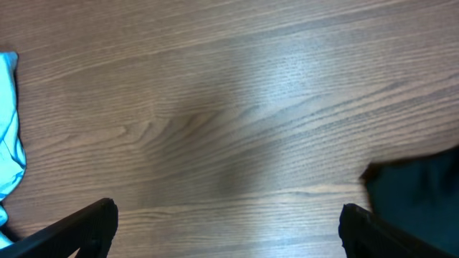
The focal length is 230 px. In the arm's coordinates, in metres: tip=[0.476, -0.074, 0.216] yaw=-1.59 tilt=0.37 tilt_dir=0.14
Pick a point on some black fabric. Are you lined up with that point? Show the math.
Black fabric: pixel (413, 185)
Spot straight below the gripper: (239, 139)
Gap right in the image ~ 0.227 m
Gap up in the image ~ -0.057 m
Image right, in the arm's axes = (cos(yaw), sin(yaw)) = (cos(-1.59), sin(-1.59)) = (-0.019, -1.000)
Image up, in the arm's axes = (-sin(yaw), cos(yaw)) = (1.000, -0.019)
Move = gap right * image right + gap up * image up = 0.227 * (-0.019, -1.000) + (-0.057) * (1.000, -0.019) = (-0.061, -0.226) m
New position = tip + move = (0.476, -0.074) + (-0.061, -0.226) = (0.415, -0.300) m
Distance to move = sqrt((-0.061)**2 + (-0.226)**2) = 0.234 m
Lined up (within 0.02 m)? 0.234 >= 0.02, so no
